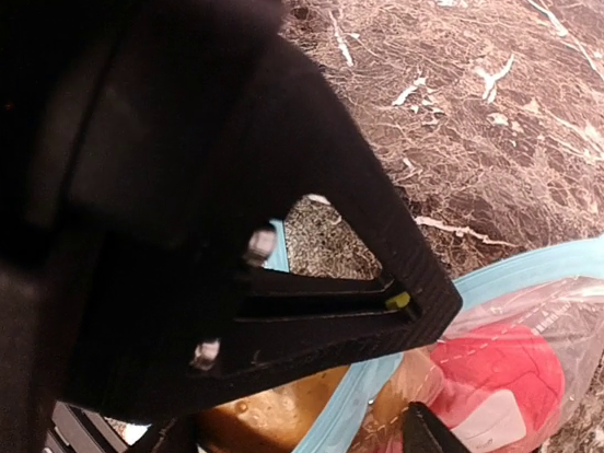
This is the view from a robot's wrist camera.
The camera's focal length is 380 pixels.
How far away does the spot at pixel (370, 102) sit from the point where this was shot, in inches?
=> 10.4in
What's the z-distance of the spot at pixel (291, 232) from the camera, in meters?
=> 0.234m
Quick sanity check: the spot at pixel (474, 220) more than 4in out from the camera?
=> yes
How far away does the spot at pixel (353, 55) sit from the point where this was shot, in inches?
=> 11.4in
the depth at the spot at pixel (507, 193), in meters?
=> 0.218m
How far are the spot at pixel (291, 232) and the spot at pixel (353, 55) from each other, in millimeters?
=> 164mm
